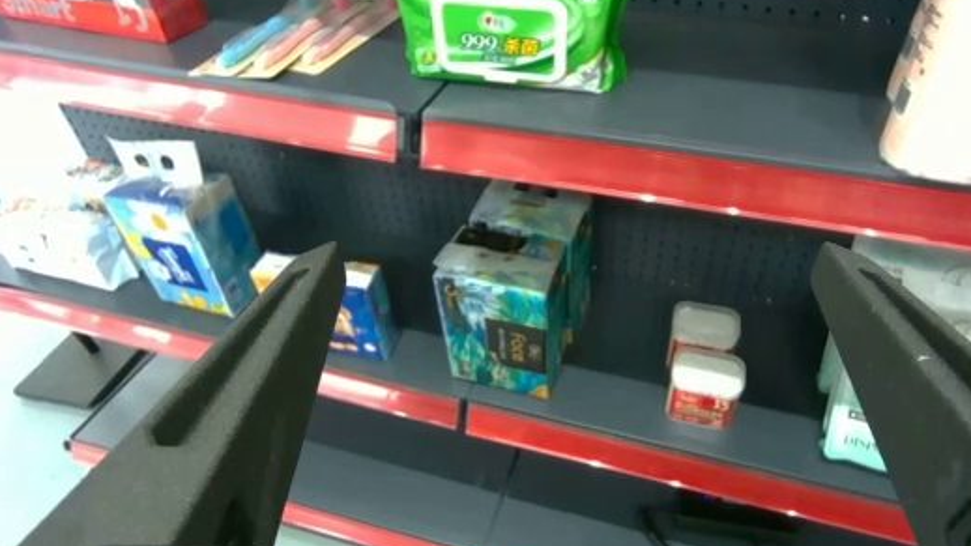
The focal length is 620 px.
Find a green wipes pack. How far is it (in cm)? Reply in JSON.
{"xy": [509, 10], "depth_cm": 49.7}
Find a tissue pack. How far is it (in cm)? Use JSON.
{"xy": [182, 223], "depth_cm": 75.3}
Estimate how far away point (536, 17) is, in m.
0.496
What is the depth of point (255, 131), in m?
0.554
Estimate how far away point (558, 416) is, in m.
0.757
